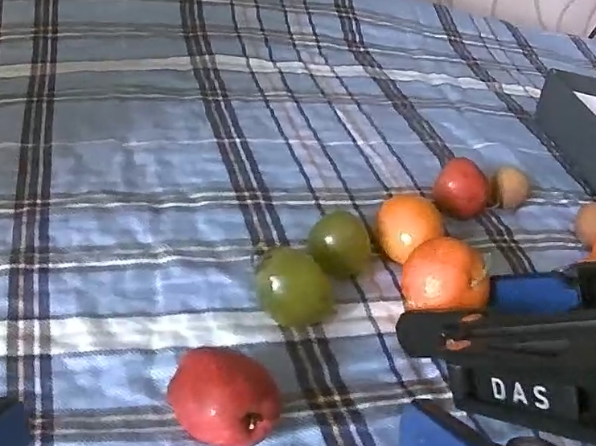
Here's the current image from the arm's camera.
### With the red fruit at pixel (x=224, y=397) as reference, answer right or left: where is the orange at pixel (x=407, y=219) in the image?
Right.

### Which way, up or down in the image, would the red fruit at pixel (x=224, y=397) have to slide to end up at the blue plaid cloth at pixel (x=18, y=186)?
Up.

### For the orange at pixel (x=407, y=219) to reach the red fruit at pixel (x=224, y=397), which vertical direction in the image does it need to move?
Down.

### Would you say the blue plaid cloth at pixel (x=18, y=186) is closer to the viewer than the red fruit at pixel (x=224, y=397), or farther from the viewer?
Farther.

